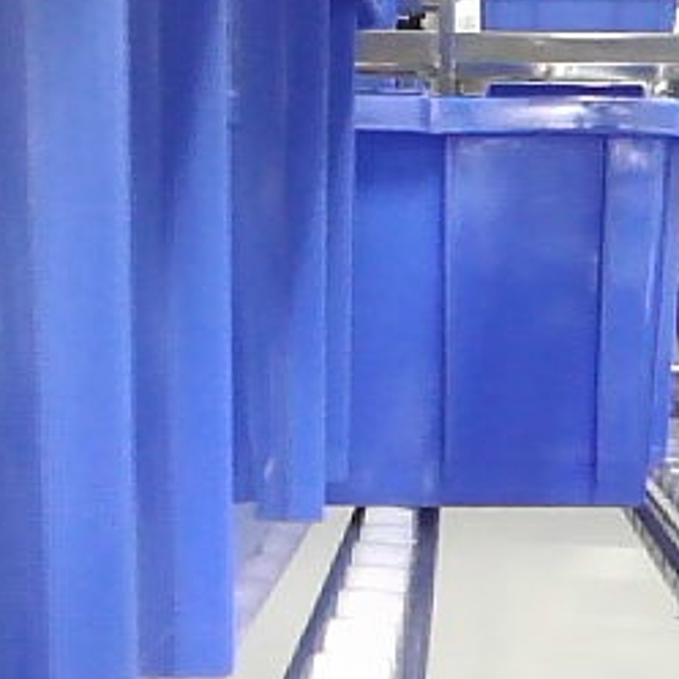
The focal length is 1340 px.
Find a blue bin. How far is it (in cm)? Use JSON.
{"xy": [514, 216], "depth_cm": 57.8}
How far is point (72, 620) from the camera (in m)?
0.212
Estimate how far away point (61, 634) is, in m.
0.211
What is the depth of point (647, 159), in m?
0.577
